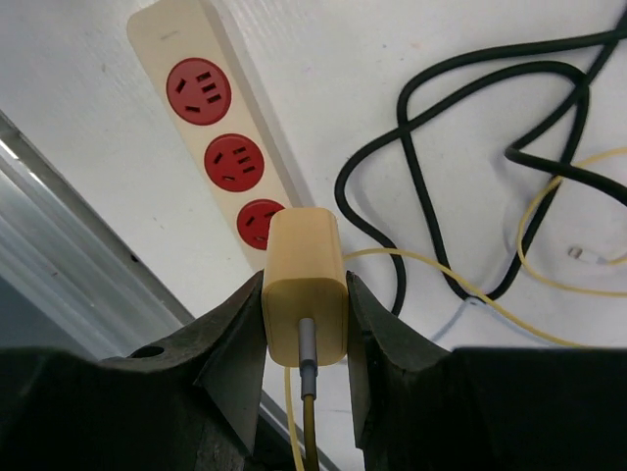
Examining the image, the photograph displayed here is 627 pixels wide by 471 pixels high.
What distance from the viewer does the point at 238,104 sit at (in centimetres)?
22.3

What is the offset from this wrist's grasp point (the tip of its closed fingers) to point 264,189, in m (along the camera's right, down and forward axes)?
(-0.031, -0.046, 0.096)

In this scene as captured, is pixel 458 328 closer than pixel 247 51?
No

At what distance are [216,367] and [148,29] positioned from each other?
0.659ft

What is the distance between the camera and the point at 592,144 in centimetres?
26.1

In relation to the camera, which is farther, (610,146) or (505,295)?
(505,295)

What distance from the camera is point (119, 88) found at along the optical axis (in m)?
0.25

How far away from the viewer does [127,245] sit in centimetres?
29.6

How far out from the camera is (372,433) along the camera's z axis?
0.250ft

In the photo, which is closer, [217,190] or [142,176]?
[217,190]

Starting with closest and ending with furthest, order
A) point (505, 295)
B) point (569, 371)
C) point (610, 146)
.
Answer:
1. point (569, 371)
2. point (610, 146)
3. point (505, 295)

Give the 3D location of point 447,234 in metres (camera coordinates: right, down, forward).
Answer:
(0.095, 0.000, 0.291)

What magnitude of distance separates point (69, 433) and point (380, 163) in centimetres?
24.7

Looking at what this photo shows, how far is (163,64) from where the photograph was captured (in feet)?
0.70

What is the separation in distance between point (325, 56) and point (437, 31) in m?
0.07

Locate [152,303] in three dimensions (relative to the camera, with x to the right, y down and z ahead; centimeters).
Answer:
(-13.9, 5.8, 31.7)

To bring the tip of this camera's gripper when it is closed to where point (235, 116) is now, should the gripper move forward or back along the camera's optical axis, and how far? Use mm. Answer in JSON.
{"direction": "forward", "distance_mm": 76}

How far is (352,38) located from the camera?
9.21 inches

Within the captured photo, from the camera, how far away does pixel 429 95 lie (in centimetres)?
24.7

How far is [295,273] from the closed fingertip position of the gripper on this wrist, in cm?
3.0

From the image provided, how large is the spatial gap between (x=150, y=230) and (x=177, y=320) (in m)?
0.08

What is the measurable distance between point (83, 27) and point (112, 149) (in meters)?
0.07

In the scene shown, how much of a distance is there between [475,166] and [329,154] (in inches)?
4.03

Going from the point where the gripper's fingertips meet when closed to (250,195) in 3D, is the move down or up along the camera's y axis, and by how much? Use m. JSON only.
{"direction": "up", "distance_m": 0.043}

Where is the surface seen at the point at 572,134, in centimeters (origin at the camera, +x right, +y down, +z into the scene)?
(16.8, -6.6, 25.5)

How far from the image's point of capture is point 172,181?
0.27m

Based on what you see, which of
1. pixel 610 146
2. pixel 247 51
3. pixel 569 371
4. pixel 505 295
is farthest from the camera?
pixel 505 295
